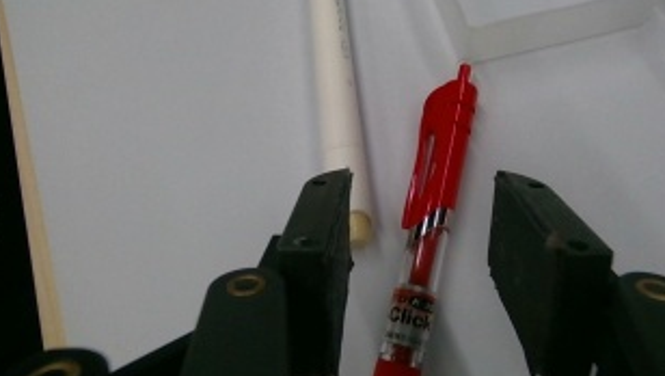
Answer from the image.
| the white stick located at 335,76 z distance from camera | 15 centimeters |
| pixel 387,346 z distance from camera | 12 centimeters |
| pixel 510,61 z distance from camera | 16 centimeters |
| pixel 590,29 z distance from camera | 15 centimeters |
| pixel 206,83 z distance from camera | 17 centimeters |
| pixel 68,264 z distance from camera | 15 centimeters |
